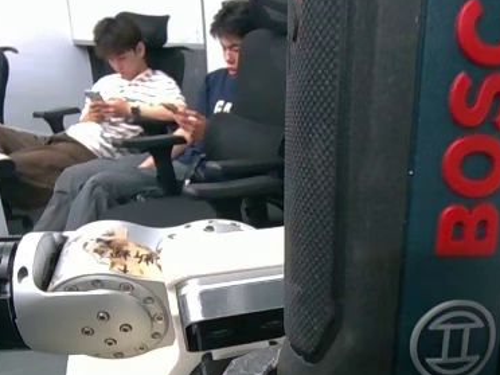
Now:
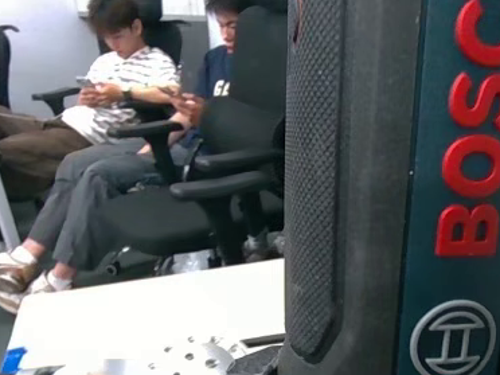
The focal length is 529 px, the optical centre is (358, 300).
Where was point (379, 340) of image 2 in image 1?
moved
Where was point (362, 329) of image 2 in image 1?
moved
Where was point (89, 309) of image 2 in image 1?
hidden
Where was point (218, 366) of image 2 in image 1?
hidden
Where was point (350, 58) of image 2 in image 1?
moved
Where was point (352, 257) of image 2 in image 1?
moved
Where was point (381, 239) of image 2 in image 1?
moved
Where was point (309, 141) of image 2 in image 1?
on the gripper
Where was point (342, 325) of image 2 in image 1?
moved
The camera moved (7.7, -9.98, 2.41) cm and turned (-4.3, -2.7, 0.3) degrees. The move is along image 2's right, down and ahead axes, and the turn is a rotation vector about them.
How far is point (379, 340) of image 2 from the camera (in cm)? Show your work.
Match in image 1: it moved, so can't triangulate
Depth ~ 6.6 cm
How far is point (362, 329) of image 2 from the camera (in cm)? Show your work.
Match in image 1: it moved, so can't triangulate
Depth ~ 6.6 cm
